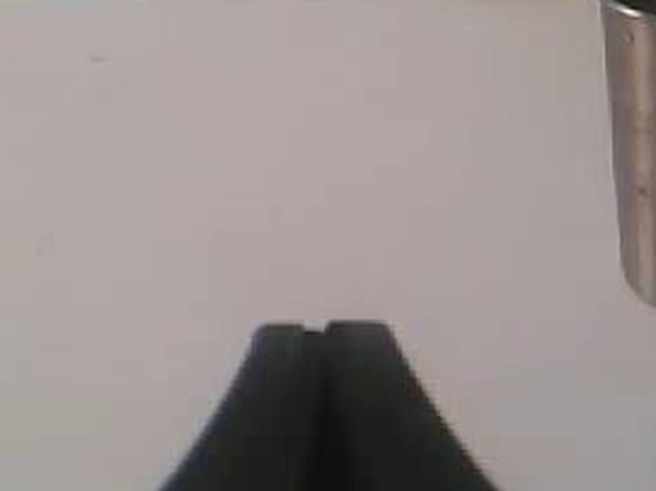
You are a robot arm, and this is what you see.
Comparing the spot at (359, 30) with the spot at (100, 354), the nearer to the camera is the spot at (100, 354).
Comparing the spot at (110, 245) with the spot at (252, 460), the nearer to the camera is the spot at (252, 460).
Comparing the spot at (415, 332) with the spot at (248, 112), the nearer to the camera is the spot at (415, 332).
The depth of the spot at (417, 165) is 54.7 cm.
